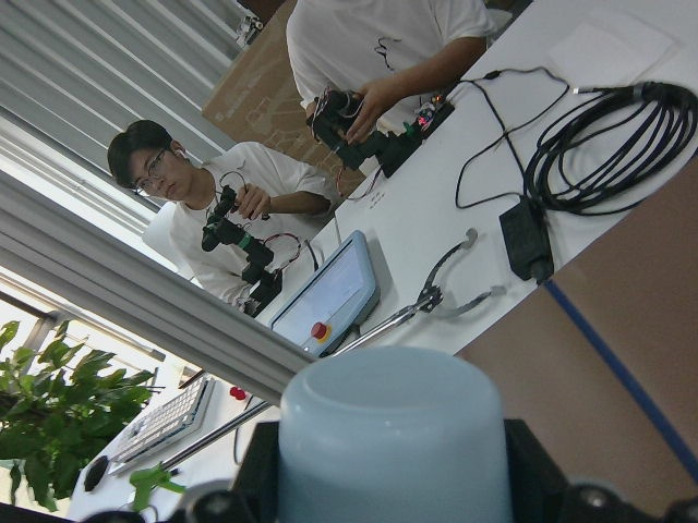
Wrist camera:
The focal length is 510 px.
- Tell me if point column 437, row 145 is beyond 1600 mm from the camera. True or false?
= False
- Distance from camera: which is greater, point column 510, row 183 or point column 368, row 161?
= point column 368, row 161
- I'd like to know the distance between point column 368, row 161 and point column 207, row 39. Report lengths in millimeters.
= 2218
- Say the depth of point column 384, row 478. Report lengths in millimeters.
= 108
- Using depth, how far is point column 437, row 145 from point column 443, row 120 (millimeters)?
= 73
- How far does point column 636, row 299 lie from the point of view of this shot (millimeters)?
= 433
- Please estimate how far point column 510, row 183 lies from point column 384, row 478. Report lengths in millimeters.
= 723
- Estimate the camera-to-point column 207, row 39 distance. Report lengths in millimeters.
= 2942
